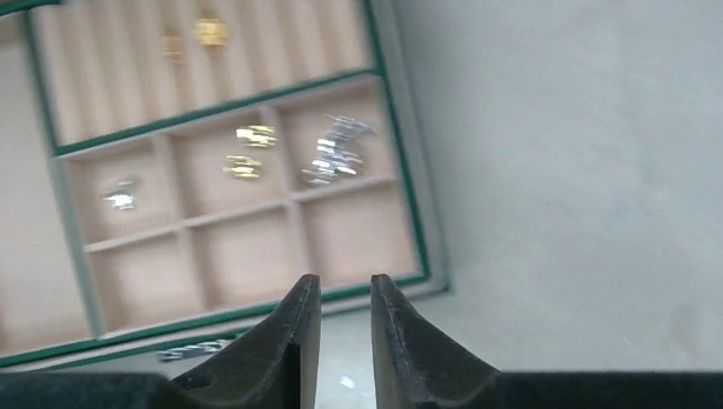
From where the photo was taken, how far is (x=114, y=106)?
0.221 meters

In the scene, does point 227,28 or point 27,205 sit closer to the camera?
point 227,28

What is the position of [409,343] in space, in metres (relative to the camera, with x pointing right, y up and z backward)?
(0.009, -0.025, -0.092)

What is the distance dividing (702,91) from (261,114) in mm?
211

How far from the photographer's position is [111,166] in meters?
0.232

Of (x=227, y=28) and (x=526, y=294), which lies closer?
(x=227, y=28)

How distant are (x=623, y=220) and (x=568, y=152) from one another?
0.044 metres

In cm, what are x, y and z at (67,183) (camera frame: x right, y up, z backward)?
(-13.0, 0.9, -22.2)

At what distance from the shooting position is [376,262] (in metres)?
0.219

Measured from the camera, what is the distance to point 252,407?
0.054 m

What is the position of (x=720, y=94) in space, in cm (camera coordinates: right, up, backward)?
(17.3, 5.3, -25.2)

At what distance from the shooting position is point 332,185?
215mm

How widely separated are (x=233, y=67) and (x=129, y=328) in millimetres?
122

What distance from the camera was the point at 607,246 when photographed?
10.08 inches

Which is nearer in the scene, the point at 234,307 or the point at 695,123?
the point at 234,307

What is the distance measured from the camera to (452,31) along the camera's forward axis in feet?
0.864

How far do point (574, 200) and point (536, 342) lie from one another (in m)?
0.074

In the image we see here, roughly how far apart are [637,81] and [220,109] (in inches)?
7.86

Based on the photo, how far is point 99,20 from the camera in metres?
0.222

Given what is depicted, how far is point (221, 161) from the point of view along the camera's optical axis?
0.753ft

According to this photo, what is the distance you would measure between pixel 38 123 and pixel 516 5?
0.239 metres
